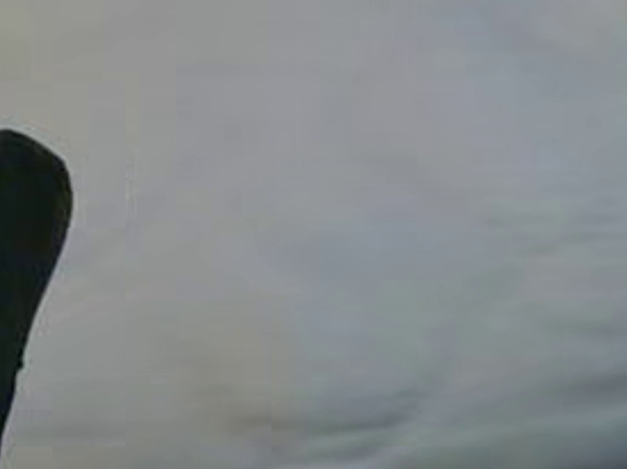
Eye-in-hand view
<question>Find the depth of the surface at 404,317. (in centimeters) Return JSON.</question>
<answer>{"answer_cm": 33.8}</answer>
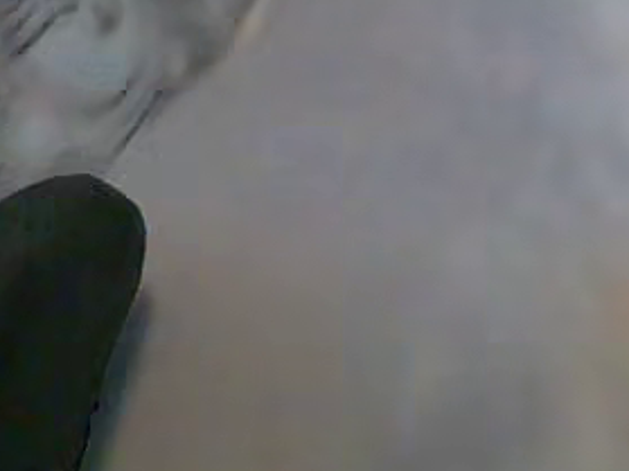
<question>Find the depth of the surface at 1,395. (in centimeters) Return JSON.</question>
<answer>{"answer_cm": 7.3}</answer>
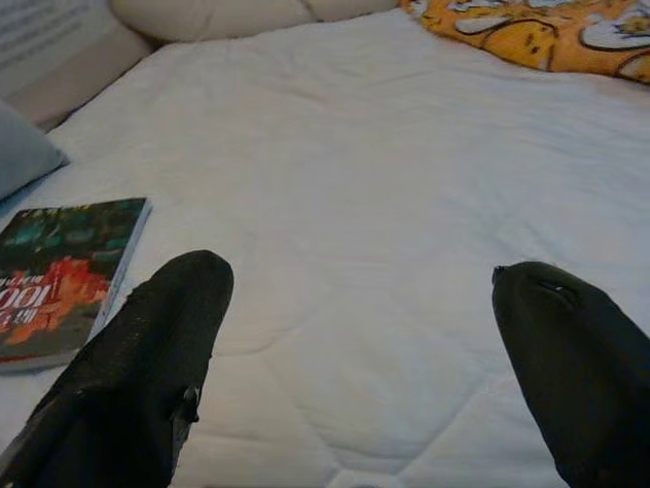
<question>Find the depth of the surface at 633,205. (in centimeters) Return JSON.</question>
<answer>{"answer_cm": 37.2}</answer>
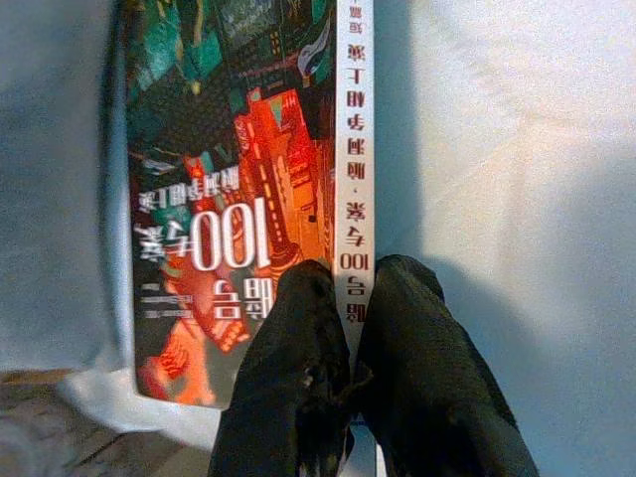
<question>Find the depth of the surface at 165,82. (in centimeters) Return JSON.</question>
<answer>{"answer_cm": 17.2}</answer>
